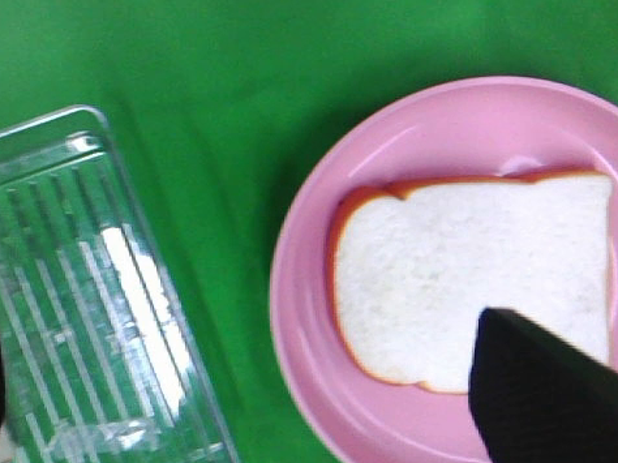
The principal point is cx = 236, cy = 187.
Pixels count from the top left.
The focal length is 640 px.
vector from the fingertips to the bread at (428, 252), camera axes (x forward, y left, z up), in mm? 184, -91, 1
